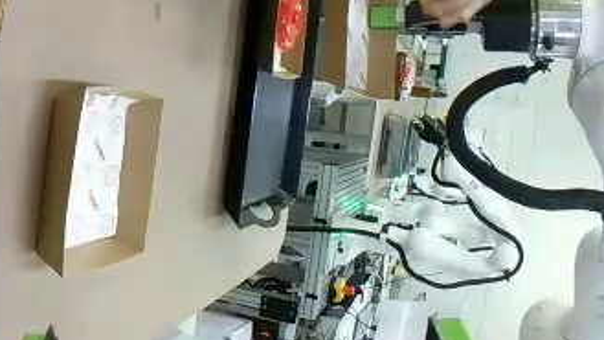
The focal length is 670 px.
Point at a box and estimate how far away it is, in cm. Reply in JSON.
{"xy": [140, 124], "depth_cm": 58.7}
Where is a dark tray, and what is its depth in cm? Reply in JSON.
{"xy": [276, 157], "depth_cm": 101.8}
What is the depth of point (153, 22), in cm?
60.8
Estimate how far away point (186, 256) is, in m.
0.758
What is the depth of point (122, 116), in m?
0.583
